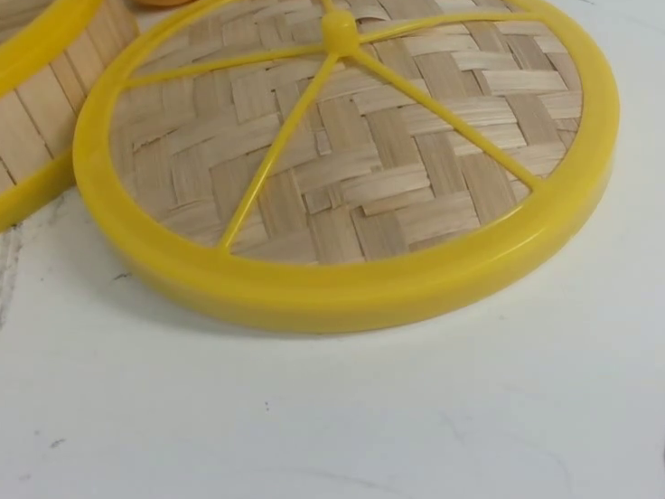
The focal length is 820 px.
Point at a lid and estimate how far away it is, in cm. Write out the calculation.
Location: (351, 143)
Opposite edges: (80, 192), (619, 102)
Size in the image = √((619 − 80)² + (192 − 102)²) = 546 px
Actual size ≈ 20.9 cm
Depth = focal length × actual size ÷ size in the image = 820 × 20.9 ÷ 546 = 31.4 cm
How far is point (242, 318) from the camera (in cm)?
28.5
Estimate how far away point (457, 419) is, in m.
0.255
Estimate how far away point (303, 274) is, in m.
0.272
